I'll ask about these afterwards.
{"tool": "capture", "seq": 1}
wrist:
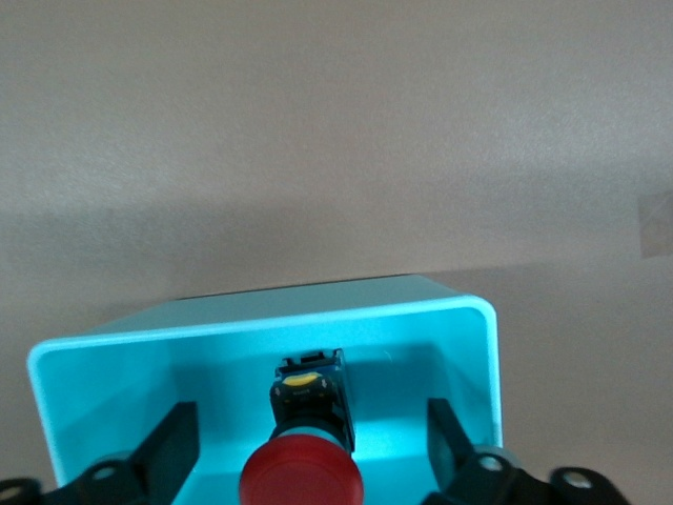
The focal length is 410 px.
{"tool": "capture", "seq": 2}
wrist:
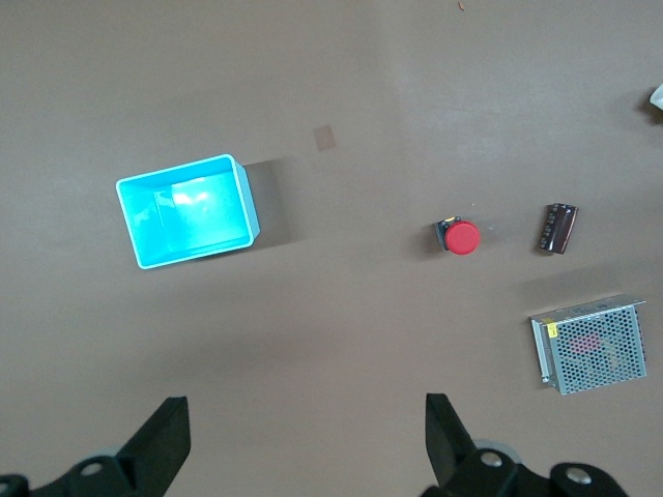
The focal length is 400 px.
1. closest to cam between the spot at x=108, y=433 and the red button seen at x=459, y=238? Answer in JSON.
{"result": "red button seen at x=459, y=238"}
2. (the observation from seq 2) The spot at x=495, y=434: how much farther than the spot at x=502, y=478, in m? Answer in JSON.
{"result_m": 0.468}
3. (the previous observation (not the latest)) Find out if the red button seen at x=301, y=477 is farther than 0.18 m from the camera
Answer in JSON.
{"result": false}
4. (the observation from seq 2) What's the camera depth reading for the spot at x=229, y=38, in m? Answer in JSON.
{"result_m": 0.505}
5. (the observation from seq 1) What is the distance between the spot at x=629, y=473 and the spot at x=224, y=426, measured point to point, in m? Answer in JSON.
{"result_m": 0.206}
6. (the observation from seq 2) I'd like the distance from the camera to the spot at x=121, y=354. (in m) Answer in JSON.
{"result_m": 0.570}
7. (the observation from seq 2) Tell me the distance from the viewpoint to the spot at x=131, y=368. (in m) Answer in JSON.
{"result_m": 0.572}
